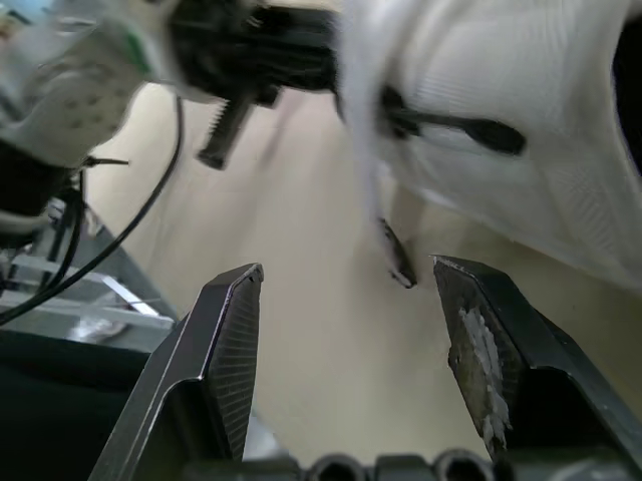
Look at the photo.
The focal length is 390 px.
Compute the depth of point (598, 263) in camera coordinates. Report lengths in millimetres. 80 millimetres.
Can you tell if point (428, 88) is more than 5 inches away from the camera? No.
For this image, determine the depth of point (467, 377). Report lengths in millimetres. 83 millimetres.
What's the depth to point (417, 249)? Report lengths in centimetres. 14.4 centimetres.
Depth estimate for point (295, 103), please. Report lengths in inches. 8.5 inches.
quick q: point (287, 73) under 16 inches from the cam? Yes.
